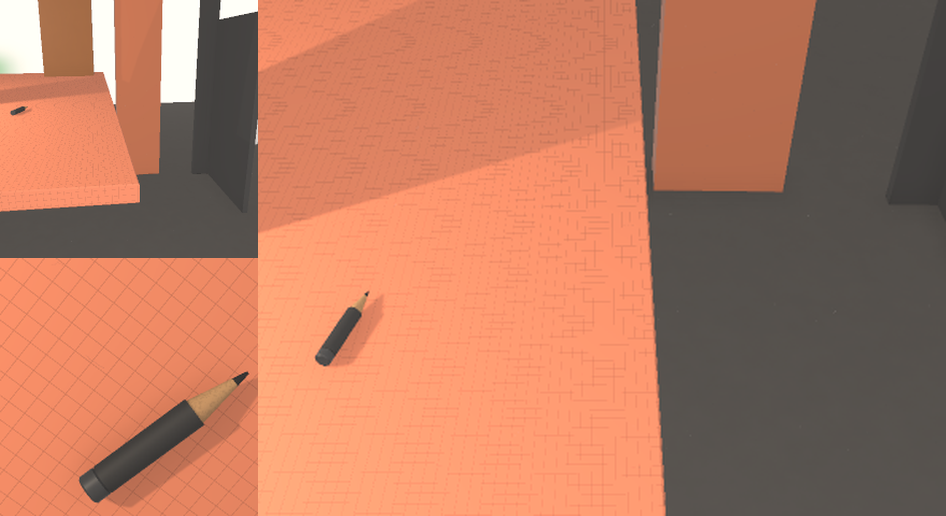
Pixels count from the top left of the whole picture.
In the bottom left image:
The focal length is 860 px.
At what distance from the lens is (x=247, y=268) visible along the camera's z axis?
1.273ft

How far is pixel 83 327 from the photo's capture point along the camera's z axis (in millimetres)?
383

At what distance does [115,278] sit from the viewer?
379mm

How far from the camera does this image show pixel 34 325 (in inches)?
14.93
